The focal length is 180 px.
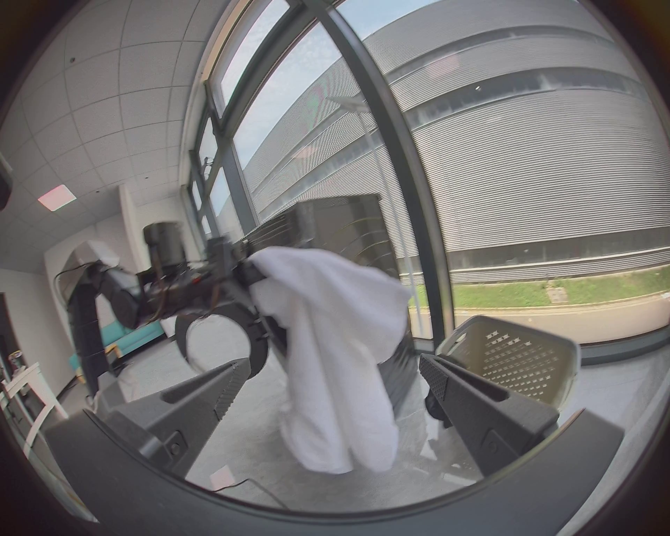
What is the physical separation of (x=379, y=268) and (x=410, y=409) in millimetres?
574

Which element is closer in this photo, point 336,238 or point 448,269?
point 336,238

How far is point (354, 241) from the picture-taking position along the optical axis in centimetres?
49.2

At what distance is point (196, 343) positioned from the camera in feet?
2.17

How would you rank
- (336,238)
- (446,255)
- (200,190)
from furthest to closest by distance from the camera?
1. (200,190)
2. (446,255)
3. (336,238)

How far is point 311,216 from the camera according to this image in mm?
382

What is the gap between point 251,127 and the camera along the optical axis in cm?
121.2

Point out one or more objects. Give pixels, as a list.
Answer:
- cloth (327, 335)
- basket (516, 356)

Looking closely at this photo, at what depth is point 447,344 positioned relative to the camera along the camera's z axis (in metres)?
0.49

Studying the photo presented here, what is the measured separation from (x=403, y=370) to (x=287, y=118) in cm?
154.5

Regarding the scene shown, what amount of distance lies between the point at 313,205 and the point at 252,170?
4.717ft

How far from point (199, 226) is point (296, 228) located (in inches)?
171.21

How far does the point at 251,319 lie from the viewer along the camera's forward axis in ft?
2.39

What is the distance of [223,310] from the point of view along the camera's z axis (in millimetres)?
686

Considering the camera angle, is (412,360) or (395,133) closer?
(395,133)

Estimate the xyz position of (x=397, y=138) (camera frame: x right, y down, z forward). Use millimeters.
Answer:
(208, -438, 510)

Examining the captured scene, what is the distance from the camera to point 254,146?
1268 mm

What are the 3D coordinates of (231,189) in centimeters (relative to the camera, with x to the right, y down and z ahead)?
(-100.5, -77.2, 152.7)
